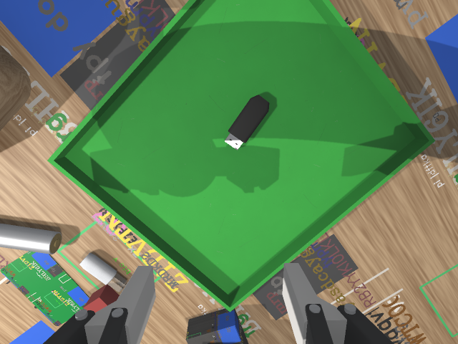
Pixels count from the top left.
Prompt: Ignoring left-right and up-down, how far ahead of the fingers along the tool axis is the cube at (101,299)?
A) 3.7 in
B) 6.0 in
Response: A

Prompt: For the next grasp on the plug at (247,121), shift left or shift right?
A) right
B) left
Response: A

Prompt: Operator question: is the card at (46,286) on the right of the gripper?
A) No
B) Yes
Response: A

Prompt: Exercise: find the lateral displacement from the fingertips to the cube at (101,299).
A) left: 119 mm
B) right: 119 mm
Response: A

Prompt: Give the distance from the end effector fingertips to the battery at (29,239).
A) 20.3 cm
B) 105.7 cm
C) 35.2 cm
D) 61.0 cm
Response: A

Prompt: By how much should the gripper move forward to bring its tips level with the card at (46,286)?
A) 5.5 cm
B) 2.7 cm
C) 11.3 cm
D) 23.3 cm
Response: C

